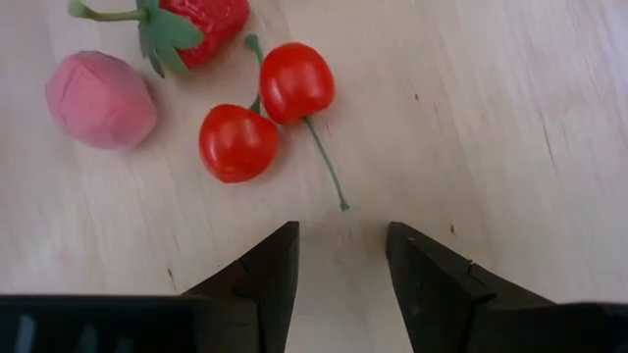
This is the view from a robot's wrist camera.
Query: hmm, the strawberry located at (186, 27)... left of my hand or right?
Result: left
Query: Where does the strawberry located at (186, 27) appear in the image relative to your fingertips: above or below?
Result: above
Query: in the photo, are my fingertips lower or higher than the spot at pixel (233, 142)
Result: lower
